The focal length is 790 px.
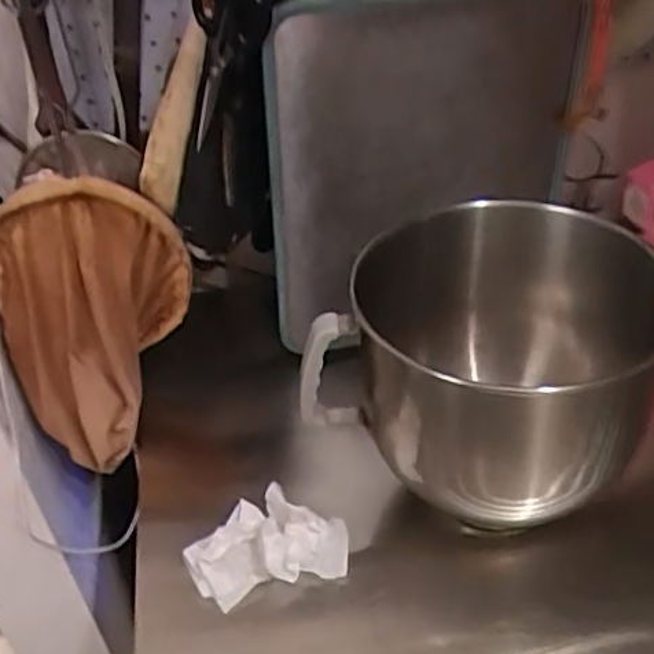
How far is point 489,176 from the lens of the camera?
29.76 inches

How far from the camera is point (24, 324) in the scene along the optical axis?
0.785 metres

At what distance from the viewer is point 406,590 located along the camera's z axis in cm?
110.6

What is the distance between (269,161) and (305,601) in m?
0.727

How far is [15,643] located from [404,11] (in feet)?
2.921

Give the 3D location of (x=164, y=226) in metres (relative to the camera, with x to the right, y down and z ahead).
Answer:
(-0.151, -0.094, 0.737)

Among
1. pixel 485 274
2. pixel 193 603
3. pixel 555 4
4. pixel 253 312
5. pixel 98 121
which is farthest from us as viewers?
pixel 193 603

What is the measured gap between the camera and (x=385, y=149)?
28.55 inches

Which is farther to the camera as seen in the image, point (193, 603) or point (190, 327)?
point (193, 603)

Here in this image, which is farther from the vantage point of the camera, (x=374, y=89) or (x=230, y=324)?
(x=230, y=324)

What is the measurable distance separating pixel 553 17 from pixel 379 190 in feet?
0.670

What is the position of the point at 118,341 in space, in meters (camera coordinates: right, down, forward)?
(-0.200, 0.014, 0.763)

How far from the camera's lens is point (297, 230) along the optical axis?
2.469 ft

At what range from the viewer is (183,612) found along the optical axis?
1.236 metres

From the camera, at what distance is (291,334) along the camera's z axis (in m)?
0.827

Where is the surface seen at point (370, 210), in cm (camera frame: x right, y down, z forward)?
(4.0, -10.8, 73.8)

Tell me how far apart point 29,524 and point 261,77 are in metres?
0.518

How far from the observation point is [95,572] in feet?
3.247

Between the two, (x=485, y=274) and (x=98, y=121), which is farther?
(x=98, y=121)

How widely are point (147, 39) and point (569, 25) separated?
446 mm

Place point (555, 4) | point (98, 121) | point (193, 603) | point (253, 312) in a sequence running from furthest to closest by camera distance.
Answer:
1. point (193, 603)
2. point (253, 312)
3. point (98, 121)
4. point (555, 4)

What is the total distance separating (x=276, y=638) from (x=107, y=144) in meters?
0.803

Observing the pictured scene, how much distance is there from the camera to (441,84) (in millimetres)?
688
